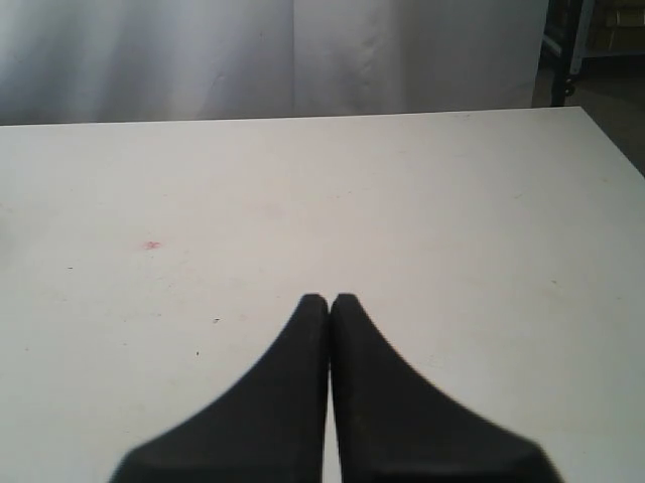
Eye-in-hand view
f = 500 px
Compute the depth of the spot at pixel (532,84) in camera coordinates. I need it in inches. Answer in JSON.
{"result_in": 33.9}
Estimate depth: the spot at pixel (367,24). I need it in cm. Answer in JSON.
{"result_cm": 74.5}
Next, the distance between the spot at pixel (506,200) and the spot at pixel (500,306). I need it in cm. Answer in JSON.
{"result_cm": 14.8}
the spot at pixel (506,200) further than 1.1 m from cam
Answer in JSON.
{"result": false}
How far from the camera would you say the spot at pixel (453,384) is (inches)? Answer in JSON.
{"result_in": 12.5}
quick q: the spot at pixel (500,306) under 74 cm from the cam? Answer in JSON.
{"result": true}
